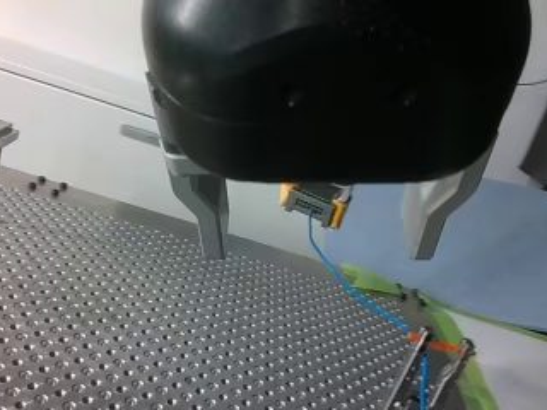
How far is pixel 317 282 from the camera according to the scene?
0.69 meters

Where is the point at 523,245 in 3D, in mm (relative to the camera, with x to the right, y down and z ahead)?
(485, 78, 1003)

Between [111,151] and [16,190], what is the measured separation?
20.58 inches

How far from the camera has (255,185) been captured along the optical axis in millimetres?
1206

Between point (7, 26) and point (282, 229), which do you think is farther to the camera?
point (7, 26)

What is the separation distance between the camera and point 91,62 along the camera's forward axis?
4.411ft

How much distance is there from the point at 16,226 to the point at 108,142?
61.6 cm

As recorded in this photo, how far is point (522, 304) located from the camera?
2.798 ft

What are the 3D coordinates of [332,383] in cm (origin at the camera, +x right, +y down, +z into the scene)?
(5.7, 17.2, 49.5)

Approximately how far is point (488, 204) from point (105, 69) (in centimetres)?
98.7

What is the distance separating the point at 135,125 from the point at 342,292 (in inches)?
26.72

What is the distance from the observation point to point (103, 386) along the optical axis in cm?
39.7

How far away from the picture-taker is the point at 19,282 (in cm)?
48.7

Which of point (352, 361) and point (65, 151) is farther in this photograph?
point (65, 151)

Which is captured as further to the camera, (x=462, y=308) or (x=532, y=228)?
(x=532, y=228)

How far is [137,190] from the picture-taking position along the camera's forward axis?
47.30 inches

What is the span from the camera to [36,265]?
522 millimetres

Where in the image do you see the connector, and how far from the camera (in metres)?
(315, 205), 0.483 metres
